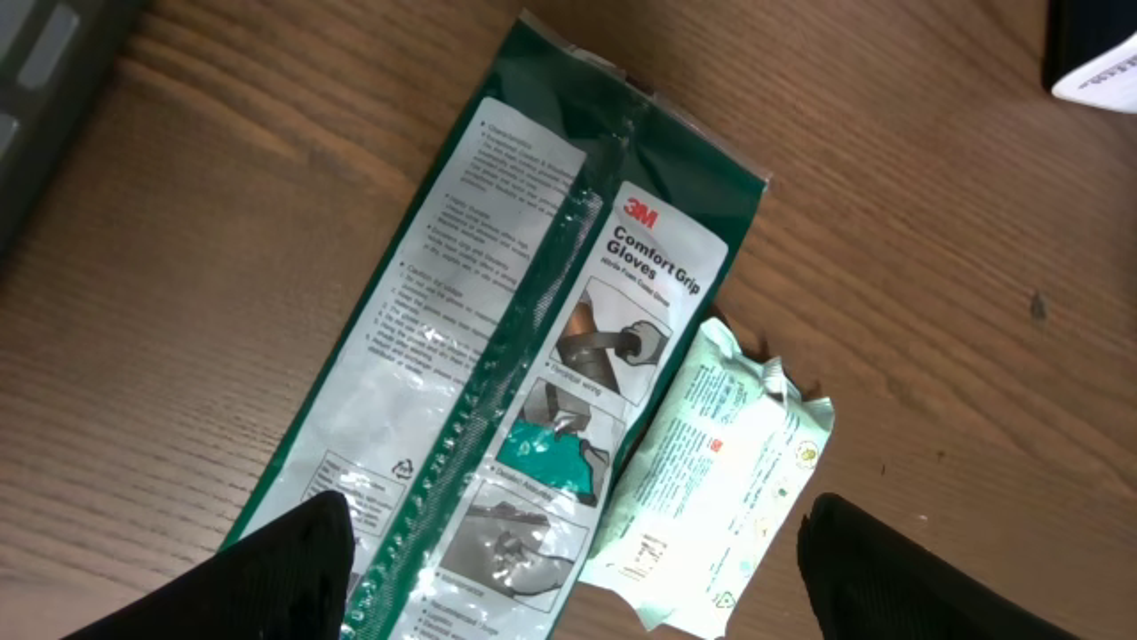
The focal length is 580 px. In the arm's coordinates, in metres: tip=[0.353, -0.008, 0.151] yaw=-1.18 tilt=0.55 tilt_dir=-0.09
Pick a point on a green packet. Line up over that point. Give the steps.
Green packet: at (471, 418)
Where the gripper would land: (472, 410)
Error right in the image ~ 0.000 m
Error up in the image ~ -0.003 m
Image right, in the arm's axes = (cos(yaw), sin(yaw)) = (cos(-1.18), sin(-1.18)) = (0.381, -0.925)
Image up, in the arm's axes = (-sin(yaw), cos(yaw)) = (0.925, 0.381)
Move = error right * image right + error up * image up = 0.000 * (0.381, -0.925) + (-0.003) * (0.925, 0.381) = (-0.003, -0.001) m
Goal = tip + move = (0.353, -0.008) + (-0.003, -0.001) = (0.350, -0.009) m
Length of the move = sqrt((-0.003)**2 + (-0.001)**2) = 0.003 m
Already lined up (within 0.02 m)? 0.003 < 0.02, so yes
